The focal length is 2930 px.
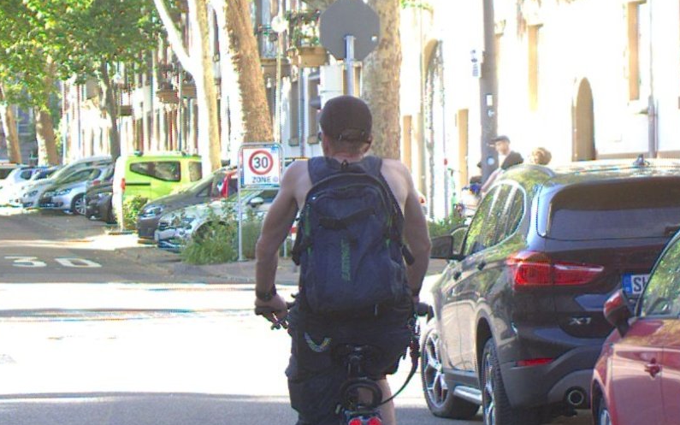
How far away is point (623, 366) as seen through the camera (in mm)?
13464

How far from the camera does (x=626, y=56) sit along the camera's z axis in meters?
49.6

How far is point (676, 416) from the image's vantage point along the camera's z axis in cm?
1221

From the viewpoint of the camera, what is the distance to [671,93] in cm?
4789

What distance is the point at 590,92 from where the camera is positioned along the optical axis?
52.3 m

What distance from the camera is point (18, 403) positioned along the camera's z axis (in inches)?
795
